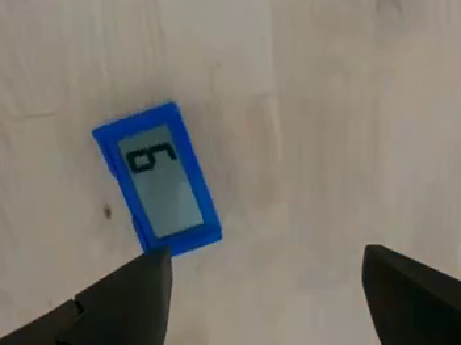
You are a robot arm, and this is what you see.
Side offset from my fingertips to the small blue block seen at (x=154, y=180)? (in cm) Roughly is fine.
left by 4 cm

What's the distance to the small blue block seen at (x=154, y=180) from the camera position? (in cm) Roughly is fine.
17 cm

